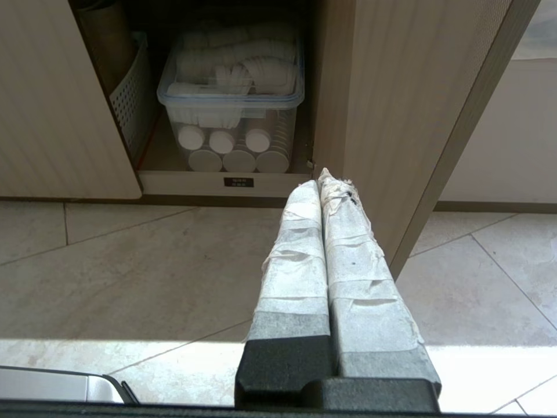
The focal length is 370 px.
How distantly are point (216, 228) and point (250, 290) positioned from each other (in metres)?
0.197

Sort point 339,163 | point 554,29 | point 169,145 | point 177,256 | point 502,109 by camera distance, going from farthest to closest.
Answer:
point 169,145, point 177,256, point 502,109, point 554,29, point 339,163

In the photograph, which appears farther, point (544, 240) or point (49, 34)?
point (544, 240)

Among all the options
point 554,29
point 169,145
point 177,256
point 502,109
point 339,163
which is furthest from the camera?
point 169,145

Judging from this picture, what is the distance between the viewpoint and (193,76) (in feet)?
2.899

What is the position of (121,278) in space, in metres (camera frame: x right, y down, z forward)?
(-0.352, 0.156, 0.843)

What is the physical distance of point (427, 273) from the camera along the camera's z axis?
860mm

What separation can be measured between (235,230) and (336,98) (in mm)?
465

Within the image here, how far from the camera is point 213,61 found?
2.921ft

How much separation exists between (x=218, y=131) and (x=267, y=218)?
254 mm

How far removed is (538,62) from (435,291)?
1.641 ft

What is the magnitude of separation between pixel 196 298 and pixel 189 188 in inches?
10.73

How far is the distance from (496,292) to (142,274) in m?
0.805

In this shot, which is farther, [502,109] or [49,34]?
[502,109]

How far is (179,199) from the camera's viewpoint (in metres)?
0.971

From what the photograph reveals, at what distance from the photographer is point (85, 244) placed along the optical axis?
900 mm

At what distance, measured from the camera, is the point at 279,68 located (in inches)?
34.62

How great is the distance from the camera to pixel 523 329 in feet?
2.528

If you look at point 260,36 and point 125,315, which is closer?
point 125,315

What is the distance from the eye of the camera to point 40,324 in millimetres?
770

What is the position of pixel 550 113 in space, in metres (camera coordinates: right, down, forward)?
(0.558, -0.196, 0.741)

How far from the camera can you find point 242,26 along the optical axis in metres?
0.982

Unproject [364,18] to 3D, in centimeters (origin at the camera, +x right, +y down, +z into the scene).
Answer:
(10.1, -22.6, 43.8)
